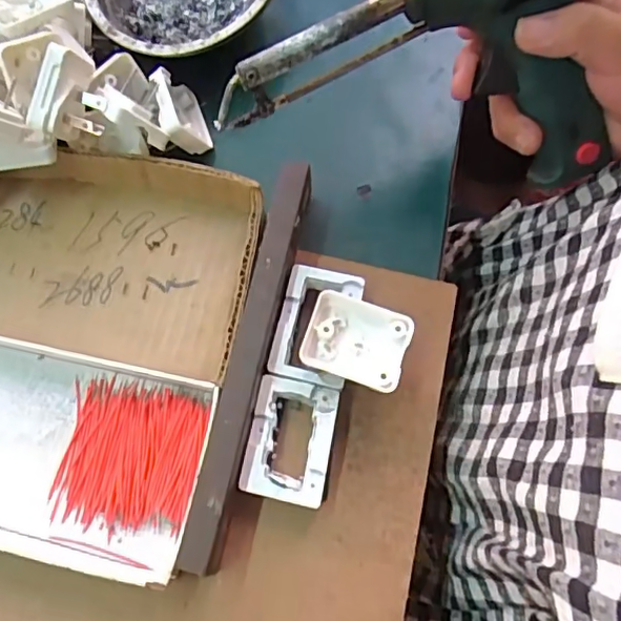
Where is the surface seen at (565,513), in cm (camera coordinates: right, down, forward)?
(8.5, 6.8, 21.4)

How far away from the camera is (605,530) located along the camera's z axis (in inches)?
7.73

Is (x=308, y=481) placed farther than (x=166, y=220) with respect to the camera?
No

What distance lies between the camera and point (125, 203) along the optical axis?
340 mm

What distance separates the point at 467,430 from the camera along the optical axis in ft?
1.044

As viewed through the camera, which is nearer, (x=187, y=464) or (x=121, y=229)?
(x=187, y=464)

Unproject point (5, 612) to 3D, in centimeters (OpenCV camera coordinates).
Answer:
(-14.6, 14.4, 27.8)

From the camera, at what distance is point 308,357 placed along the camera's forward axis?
0.959 ft

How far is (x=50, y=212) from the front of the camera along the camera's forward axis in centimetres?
33.9

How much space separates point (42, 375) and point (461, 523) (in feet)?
0.768

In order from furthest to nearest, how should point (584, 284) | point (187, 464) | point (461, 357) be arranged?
point (461, 357) > point (187, 464) > point (584, 284)

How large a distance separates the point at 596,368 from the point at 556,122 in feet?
0.477

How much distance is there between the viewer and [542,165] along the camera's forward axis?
1.082 feet

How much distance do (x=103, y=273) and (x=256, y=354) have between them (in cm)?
10.9

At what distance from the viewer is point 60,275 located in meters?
0.326

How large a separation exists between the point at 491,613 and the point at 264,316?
0.178m

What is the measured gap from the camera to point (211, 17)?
14.69 inches

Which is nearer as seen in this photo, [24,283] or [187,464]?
[187,464]

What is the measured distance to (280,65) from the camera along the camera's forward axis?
27.2 centimetres

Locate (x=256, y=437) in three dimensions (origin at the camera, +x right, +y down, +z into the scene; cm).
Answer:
(-2.7, 6.2, 29.1)

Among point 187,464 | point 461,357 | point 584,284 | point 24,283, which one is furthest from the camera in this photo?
point 461,357

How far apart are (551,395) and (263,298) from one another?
5.29 inches

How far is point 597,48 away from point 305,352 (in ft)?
0.626
